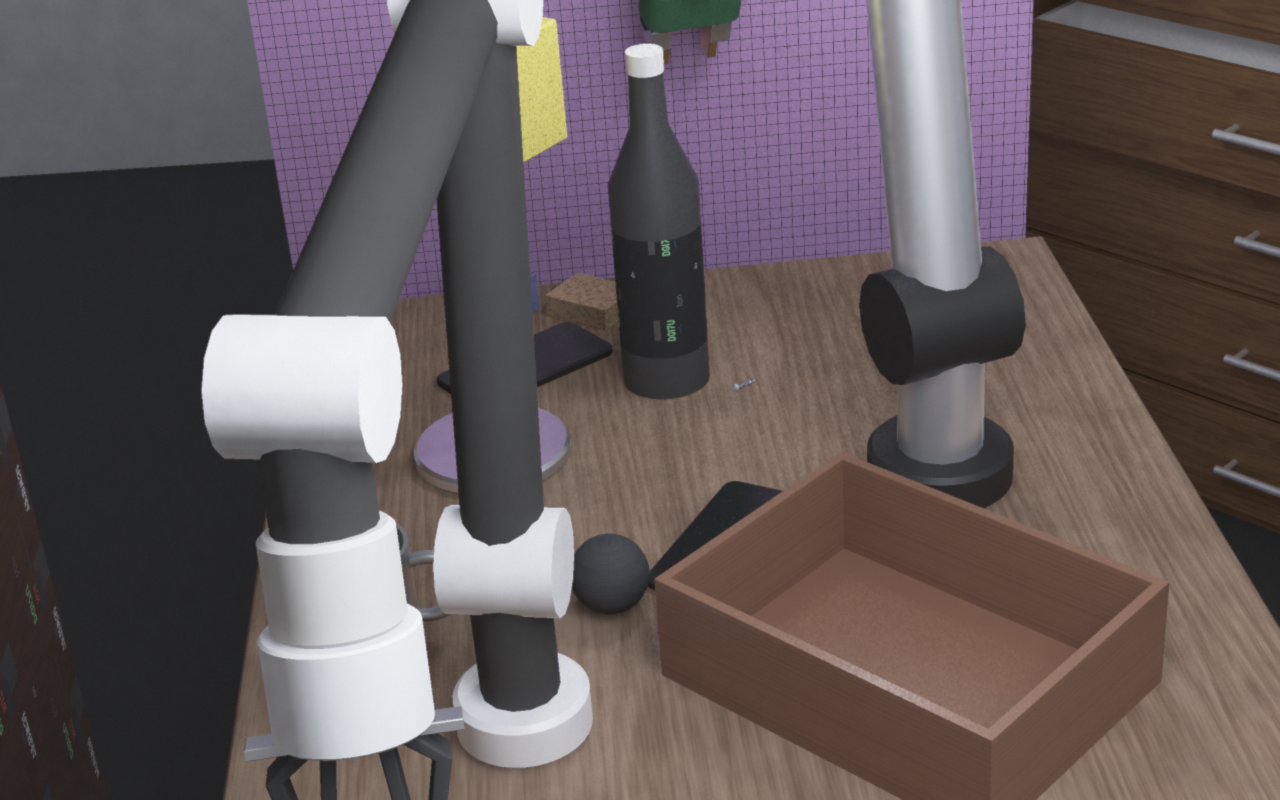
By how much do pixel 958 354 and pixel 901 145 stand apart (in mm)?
162

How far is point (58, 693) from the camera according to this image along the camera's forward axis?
203.9 cm

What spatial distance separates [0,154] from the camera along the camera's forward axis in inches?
154.29

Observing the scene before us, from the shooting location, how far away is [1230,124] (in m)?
2.30

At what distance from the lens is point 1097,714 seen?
128.0cm

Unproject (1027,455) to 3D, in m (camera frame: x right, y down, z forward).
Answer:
(0.310, 0.044, 1.599)

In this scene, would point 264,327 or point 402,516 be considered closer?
point 264,327

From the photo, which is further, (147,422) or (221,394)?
(147,422)

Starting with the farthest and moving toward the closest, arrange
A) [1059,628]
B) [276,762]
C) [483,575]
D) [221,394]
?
1. [1059,628]
2. [483,575]
3. [276,762]
4. [221,394]

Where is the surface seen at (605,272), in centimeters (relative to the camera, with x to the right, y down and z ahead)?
(-3.5, -13.0, 203.6)

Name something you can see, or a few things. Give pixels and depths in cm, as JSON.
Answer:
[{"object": "bin", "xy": [917, 628], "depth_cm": 140.6}, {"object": "ball", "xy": [609, 573], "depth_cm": 141.4}]

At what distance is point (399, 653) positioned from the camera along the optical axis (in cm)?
96.1

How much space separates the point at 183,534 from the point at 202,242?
97.5 centimetres

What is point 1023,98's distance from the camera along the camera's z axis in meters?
1.98

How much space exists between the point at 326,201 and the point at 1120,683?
2.025 ft

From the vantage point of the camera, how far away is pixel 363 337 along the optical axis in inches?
36.39

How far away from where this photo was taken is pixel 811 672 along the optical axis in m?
1.27

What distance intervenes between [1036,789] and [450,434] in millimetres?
618
